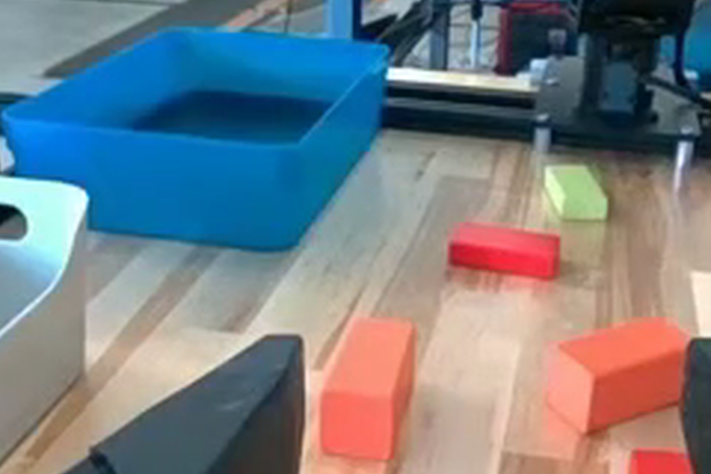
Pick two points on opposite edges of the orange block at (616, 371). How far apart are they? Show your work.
Physical span: about 3.9 cm
Edges: (603, 329), (631, 417)
Apparent span = sqrt((631 - 603)^2 + (417 - 329)^2) = 92 px
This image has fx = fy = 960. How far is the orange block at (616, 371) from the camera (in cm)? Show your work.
Depth = focal length * physical span / apparent span = 960 * 3.9 / 92 = 40.7 cm
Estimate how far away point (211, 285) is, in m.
0.514
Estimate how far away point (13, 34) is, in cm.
405.2
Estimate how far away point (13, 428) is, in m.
0.377
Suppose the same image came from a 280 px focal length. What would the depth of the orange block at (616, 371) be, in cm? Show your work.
Depth = focal length * physical span / apparent span = 280 * 3.9 / 92 = 11.9 cm
